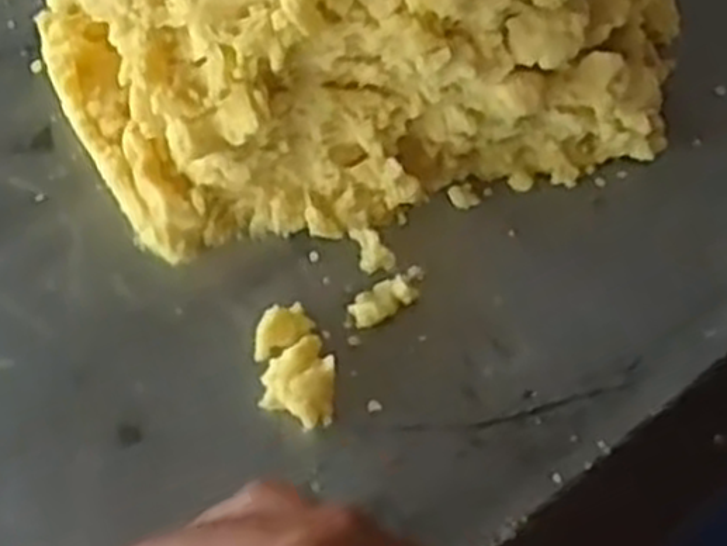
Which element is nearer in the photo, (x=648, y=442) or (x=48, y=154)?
(x=648, y=442)

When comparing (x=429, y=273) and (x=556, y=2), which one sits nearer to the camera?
(x=556, y=2)

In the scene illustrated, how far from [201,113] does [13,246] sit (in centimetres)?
12.0

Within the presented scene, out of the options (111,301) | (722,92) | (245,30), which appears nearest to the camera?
(245,30)

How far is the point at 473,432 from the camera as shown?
0.48 metres

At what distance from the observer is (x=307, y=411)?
46.3cm

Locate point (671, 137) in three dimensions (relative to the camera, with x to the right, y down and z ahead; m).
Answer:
(0.146, -0.066, 0.543)

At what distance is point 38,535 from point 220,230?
158 mm

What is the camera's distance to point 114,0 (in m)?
0.47

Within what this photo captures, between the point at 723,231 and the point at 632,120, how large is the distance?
0.227 feet

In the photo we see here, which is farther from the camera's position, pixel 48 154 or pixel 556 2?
pixel 48 154

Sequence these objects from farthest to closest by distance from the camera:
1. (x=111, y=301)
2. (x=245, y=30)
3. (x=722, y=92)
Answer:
(x=722, y=92), (x=111, y=301), (x=245, y=30)

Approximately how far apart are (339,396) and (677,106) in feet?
0.72

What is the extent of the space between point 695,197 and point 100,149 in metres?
0.28

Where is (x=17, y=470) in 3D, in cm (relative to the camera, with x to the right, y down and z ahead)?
(-14.4, 8.2, 45.6)

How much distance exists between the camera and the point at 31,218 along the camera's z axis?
1.690 feet

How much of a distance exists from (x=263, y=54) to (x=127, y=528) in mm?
200

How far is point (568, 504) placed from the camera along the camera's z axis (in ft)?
1.50

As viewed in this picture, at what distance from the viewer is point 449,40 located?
1.507 ft

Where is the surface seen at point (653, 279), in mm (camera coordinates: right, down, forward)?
(129, 2, 515)

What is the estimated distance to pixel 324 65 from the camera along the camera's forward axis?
464mm

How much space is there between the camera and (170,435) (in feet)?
1.54

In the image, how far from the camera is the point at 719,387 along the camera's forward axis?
1.583ft
